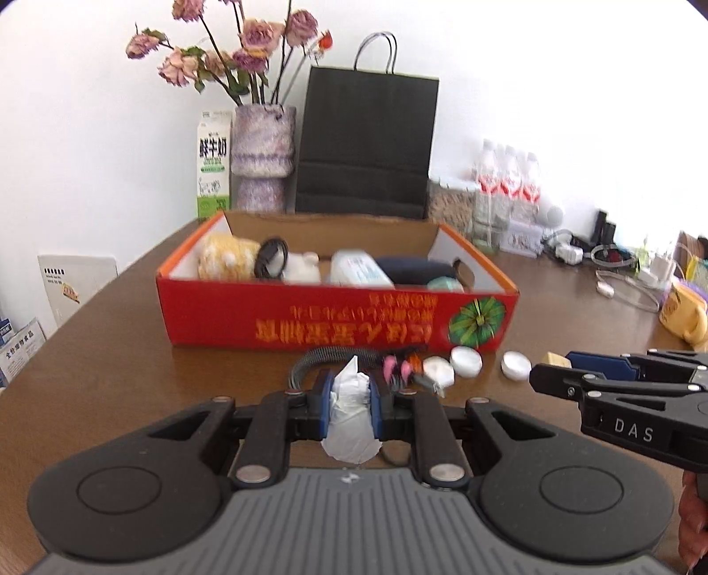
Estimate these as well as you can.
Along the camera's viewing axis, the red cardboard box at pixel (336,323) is 28.1 cm out.
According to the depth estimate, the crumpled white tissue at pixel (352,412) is 11.6 cm from the camera.
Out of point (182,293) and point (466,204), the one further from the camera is point (466,204).
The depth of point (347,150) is 60.0 cm.
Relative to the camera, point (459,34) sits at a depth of 55.7 cm.
